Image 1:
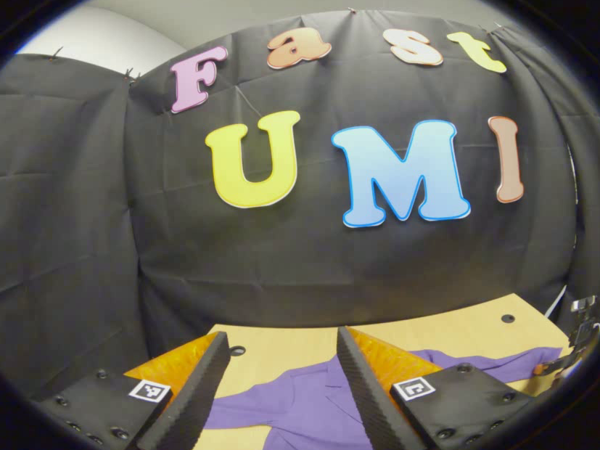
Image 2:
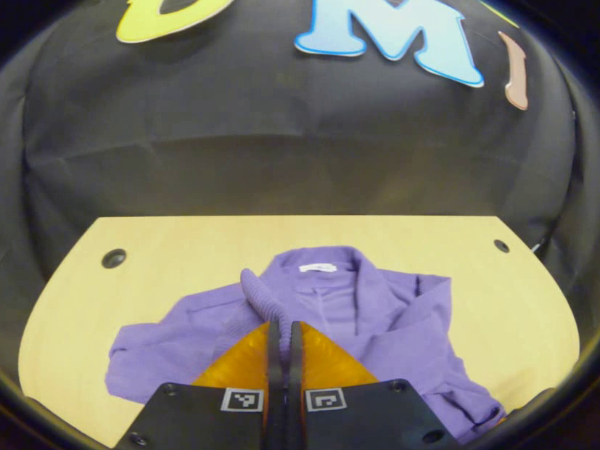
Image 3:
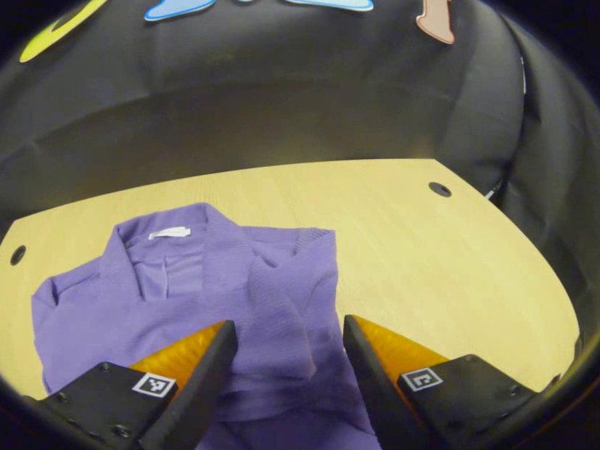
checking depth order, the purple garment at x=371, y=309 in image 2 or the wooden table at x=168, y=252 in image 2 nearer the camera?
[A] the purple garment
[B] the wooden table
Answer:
A
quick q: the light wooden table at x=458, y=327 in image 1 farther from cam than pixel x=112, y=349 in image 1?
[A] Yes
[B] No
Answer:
B
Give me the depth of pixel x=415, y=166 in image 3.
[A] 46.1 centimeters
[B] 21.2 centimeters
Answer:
A
